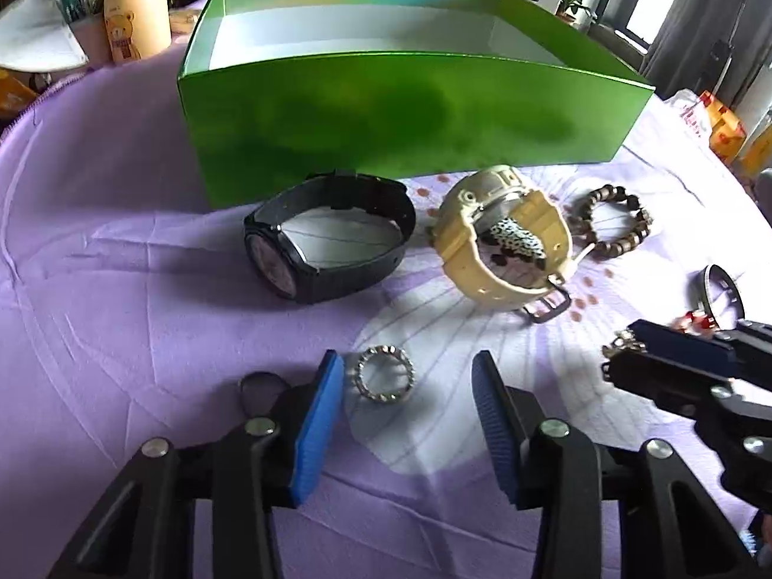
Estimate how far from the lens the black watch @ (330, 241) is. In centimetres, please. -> Roughly 15.8 cm
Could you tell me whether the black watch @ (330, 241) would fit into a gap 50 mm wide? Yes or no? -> No
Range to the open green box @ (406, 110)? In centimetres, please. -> Roughly 15.1 cm
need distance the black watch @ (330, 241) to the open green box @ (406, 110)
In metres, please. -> Roughly 0.067 m
